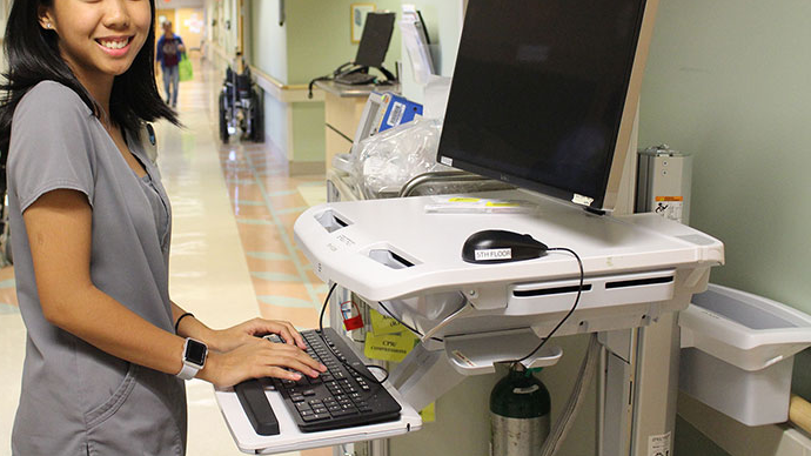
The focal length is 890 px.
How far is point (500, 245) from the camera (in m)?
1.26
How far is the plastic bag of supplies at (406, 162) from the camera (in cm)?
222.9
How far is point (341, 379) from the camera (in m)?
1.38
